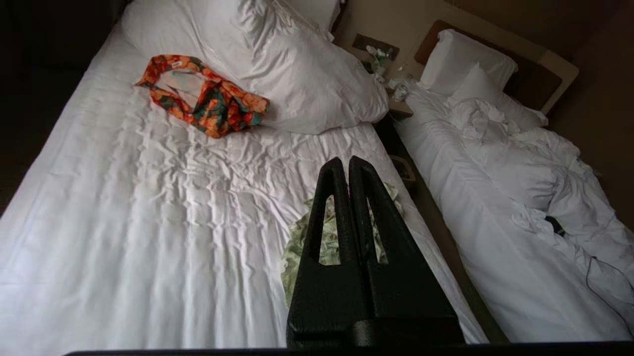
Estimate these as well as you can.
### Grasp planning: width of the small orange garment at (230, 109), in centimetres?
Around 19.7 centimetres across.

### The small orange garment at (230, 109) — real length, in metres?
About 0.427 metres.

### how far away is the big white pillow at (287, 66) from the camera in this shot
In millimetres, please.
Depth: 1168 millimetres.

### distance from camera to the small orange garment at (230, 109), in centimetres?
Approximately 107.3 centimetres.

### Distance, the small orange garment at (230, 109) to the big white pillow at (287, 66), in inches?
Somewhere around 10.9 inches.

